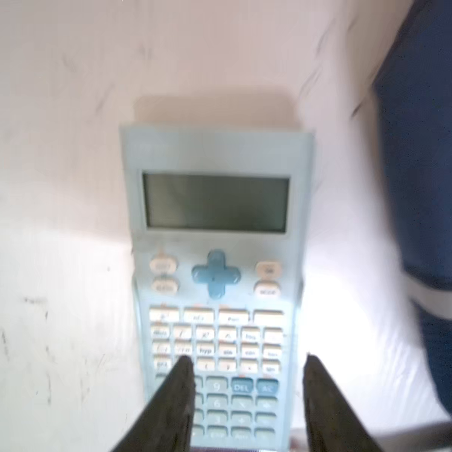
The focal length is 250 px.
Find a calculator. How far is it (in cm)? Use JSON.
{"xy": [219, 187], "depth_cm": 9.7}
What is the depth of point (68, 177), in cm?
11.2
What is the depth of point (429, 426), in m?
0.162
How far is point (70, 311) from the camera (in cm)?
13.1
